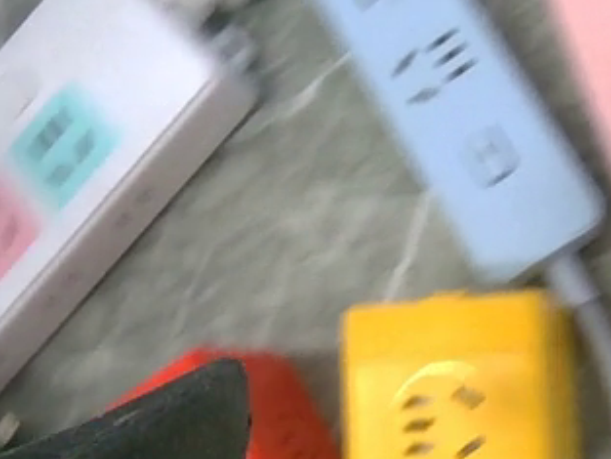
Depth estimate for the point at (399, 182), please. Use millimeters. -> 308 millimeters.
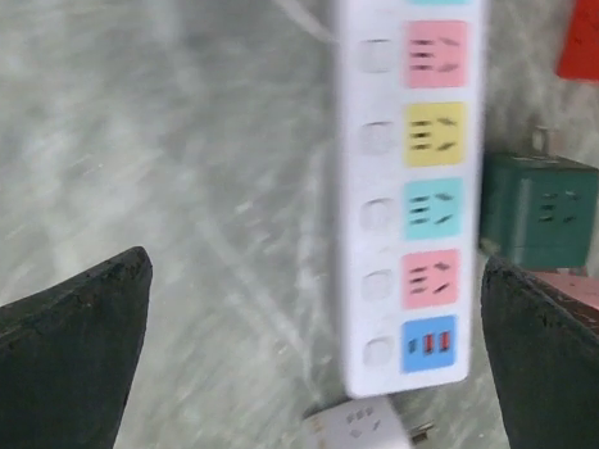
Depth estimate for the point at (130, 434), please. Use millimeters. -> 350 millimeters.
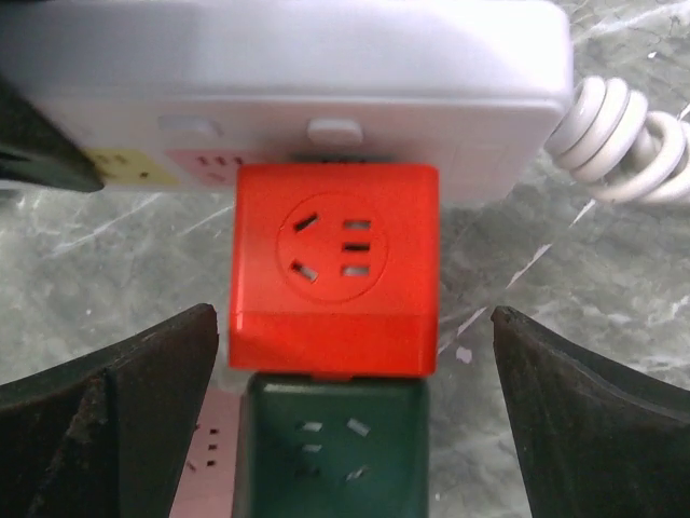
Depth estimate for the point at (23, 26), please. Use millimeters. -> 126 millimeters.
